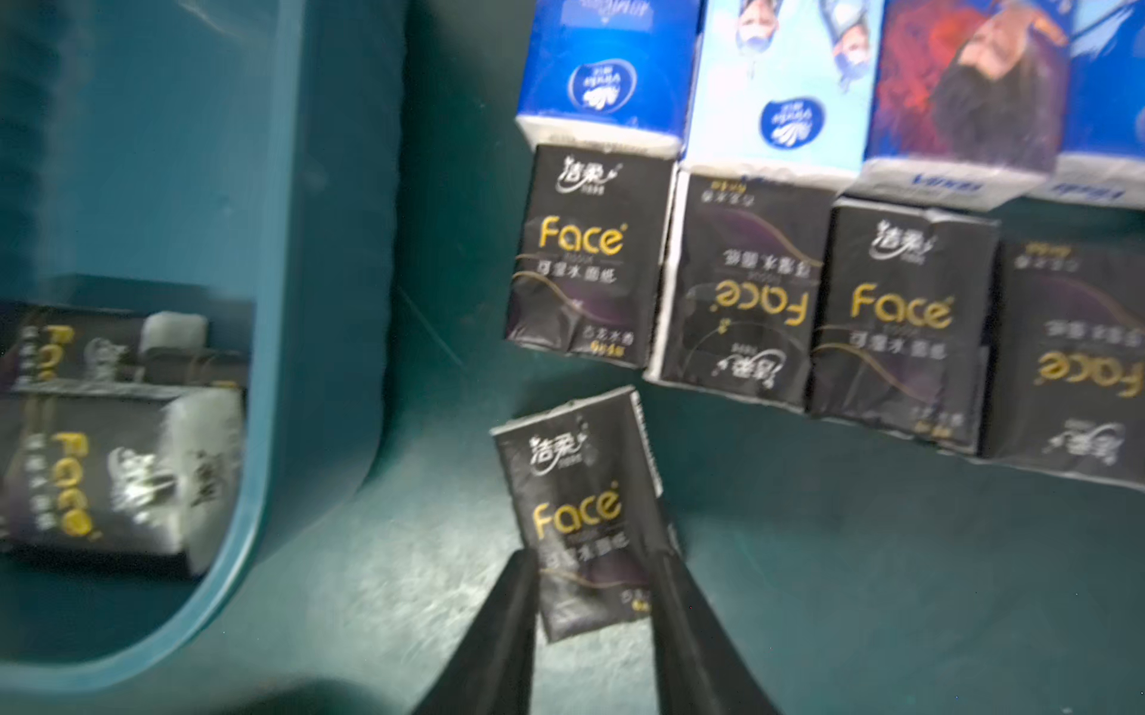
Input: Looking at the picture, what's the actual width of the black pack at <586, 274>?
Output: 4.5 cm
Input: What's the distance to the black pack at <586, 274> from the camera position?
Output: 12.5 cm
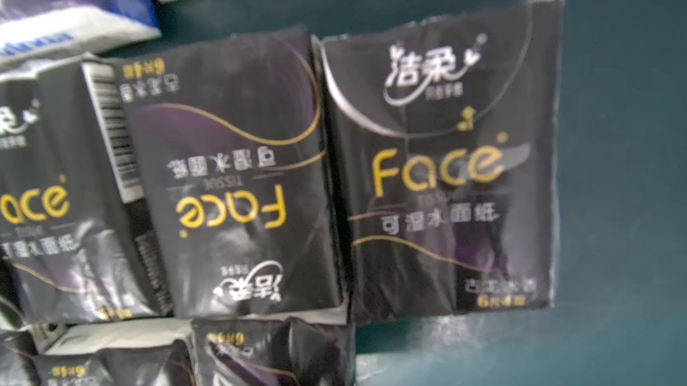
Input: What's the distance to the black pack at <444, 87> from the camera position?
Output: 6.5 cm
